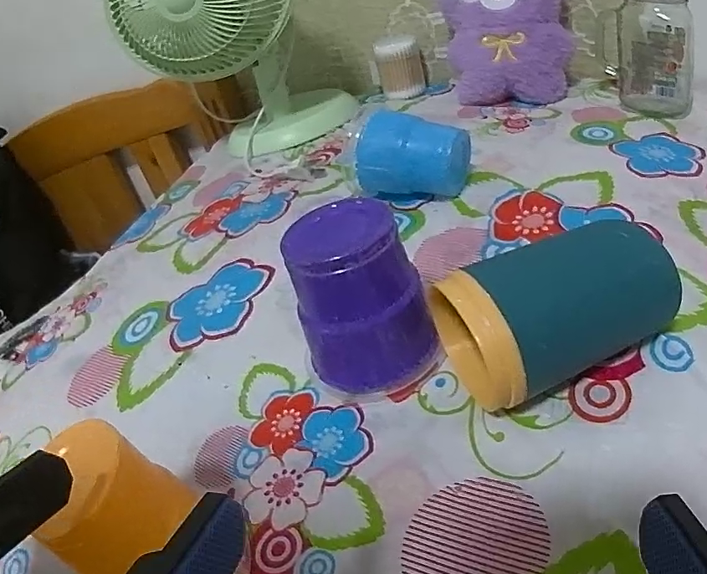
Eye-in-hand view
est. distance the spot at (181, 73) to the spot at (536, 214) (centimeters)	42
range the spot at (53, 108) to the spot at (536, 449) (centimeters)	104
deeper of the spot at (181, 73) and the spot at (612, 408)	spot at (181, 73)
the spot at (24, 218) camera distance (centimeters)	88
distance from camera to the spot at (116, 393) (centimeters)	32
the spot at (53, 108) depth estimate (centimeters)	86
